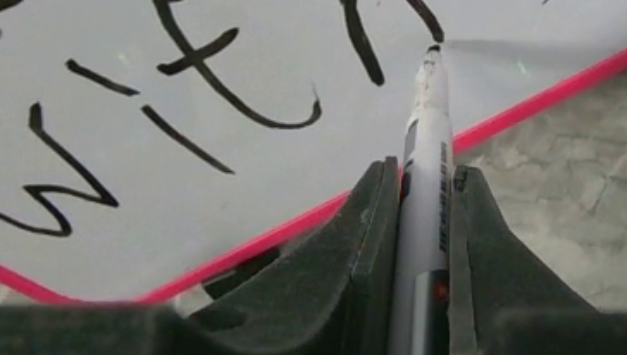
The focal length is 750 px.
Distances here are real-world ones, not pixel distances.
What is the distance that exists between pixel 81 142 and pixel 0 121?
19mm

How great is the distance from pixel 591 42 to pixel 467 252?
0.118 metres

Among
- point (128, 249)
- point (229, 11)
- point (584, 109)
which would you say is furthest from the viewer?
point (128, 249)

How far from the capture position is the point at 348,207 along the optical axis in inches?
4.66

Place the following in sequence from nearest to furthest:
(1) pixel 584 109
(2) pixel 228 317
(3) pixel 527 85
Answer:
(2) pixel 228 317 → (3) pixel 527 85 → (1) pixel 584 109

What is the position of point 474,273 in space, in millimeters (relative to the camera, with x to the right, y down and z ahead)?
(19, 12, 90)

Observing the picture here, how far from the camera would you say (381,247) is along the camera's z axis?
0.104 metres

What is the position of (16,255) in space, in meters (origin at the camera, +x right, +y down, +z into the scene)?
(-0.086, 0.022, 0.247)

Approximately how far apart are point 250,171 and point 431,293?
12.7 centimetres

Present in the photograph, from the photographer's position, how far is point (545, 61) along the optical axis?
19.5 centimetres

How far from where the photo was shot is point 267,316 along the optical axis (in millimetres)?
79

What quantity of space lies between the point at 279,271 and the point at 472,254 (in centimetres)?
2.4

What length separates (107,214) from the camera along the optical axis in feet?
0.773

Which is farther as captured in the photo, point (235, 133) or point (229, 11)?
point (235, 133)

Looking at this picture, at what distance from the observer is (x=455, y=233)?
0.343 ft

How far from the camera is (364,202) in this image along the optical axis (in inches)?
4.73

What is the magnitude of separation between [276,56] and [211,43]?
0.016m

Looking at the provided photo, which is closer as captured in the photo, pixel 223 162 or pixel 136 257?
pixel 223 162

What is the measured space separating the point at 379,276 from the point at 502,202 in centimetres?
14.8

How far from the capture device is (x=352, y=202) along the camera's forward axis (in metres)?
0.121

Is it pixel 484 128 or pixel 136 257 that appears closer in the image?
pixel 484 128

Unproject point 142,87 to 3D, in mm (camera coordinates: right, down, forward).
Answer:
(-42, -23, 198)

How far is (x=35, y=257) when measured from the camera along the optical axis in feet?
0.816
